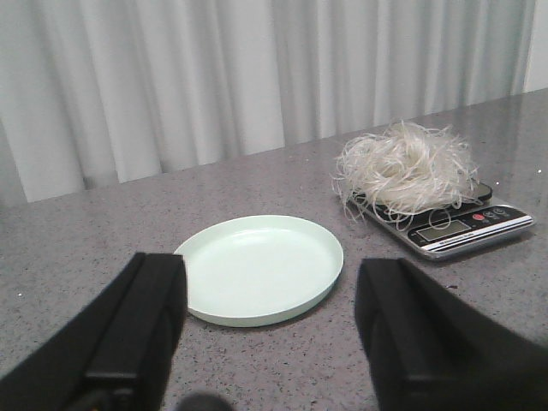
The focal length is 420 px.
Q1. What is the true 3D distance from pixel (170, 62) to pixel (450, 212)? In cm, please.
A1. 51.2 cm

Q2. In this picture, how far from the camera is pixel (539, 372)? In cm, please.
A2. 6.8 cm

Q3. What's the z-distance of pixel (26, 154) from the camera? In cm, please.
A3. 66.9 cm

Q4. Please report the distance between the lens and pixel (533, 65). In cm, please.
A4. 103.0 cm

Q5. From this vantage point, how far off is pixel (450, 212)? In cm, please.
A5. 47.3 cm

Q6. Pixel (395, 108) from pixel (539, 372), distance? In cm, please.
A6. 92.4 cm

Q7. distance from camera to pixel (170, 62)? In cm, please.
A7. 72.2 cm

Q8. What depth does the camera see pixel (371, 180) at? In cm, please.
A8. 48.5 cm

